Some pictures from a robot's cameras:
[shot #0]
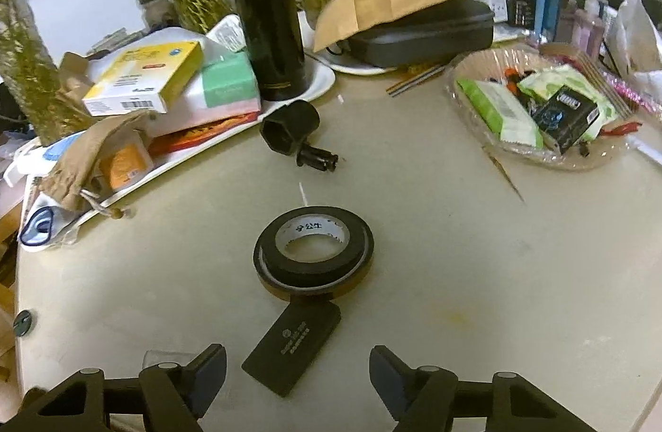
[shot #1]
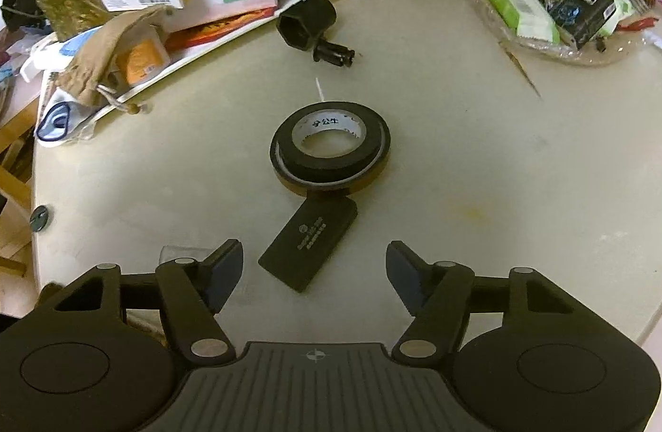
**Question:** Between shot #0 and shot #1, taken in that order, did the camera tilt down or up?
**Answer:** down

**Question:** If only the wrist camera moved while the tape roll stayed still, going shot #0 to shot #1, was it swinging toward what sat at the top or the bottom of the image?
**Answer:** the bottom

